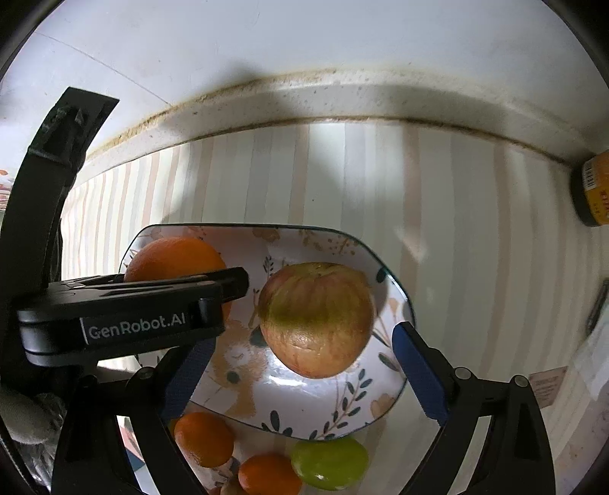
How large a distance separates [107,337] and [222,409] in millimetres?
150

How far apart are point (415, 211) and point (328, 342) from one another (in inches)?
4.18

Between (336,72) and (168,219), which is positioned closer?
(336,72)

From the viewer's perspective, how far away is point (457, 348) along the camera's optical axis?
13.5 centimetres

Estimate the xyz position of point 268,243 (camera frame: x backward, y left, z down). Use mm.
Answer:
(-151, 22, -10)

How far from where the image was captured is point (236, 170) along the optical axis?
7.09 inches

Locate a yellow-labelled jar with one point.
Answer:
(594, 190)

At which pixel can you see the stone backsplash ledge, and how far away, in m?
(323,98), 0.136 m

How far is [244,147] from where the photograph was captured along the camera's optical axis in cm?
17.8

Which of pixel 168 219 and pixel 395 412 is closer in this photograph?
pixel 395 412

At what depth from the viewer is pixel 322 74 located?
0.118 metres

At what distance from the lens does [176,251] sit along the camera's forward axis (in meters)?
0.125

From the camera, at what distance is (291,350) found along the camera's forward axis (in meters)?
0.101

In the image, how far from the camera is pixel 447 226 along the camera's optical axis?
13.9cm

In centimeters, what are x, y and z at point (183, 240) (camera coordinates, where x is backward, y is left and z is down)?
(-13.4, 7.5, -1.2)

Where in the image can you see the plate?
(331, 415)

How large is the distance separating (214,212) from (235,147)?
0.196ft

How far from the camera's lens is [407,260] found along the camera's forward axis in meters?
0.147

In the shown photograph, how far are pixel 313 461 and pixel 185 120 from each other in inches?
11.27

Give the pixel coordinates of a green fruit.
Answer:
(329, 463)

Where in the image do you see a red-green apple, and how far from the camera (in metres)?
[316, 320], 0.096 metres

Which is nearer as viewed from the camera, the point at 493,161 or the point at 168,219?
the point at 493,161
